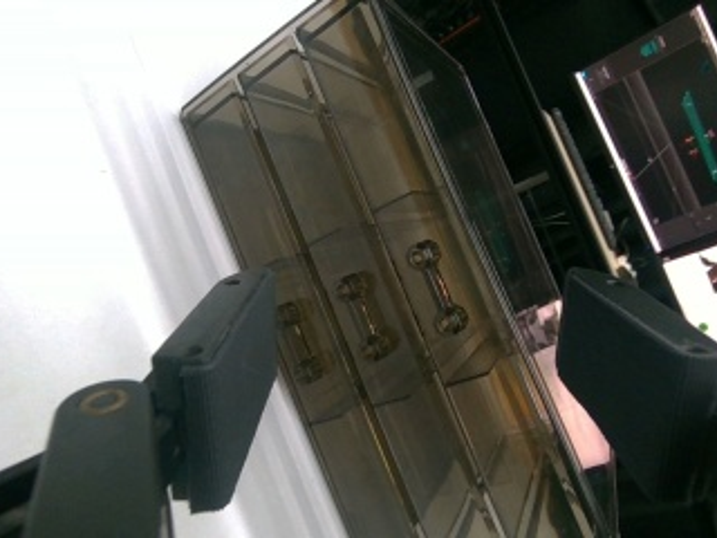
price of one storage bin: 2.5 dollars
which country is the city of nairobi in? nairobi is in kenya.
Report the depth value at the spot at pixel (657, 353). (in inches) 2.8 inches
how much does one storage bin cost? one storage bin costs 2.5 dollars.
Is the drawer handles seen at (359, 314) nearer to the camera than the lit monitor seen at (688, 124), or the other way round? the drawer handles
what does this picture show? it shows a robot gripper's dark fingers in front of a translucent brown unit with three drawers.
Which one is more in the foreground, the spot at pixel (644, 249) or the spot at pixel (527, 375)? the spot at pixel (527, 375)
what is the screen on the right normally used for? it's normally used to display images and information from a computer.
Could you figure out which of the spot at pixel (312, 436) and the spot at pixel (222, 386) is farther away? the spot at pixel (312, 436)
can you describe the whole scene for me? a see-through, smoky brown set of three drawers sits at a tilt in the middle of the view, with a dumbbell-shaped handle on each drawer. two dark gripper fingers reach in from the left and right. there's a bright white surface on the left, and a lit screen in a dark area on the right.
